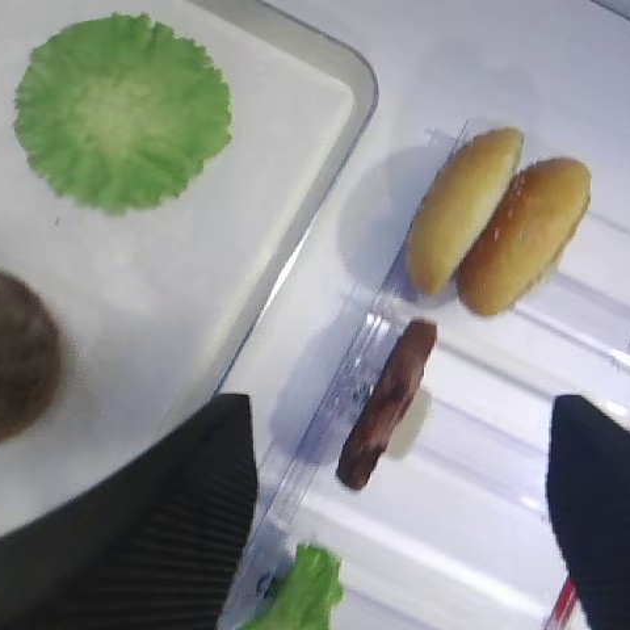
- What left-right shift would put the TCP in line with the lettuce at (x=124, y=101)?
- left by 15.8 centimeters
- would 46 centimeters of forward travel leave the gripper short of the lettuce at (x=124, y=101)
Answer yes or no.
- no
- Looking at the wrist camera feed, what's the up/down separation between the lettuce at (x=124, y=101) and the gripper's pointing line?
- up by 4.2 centimeters
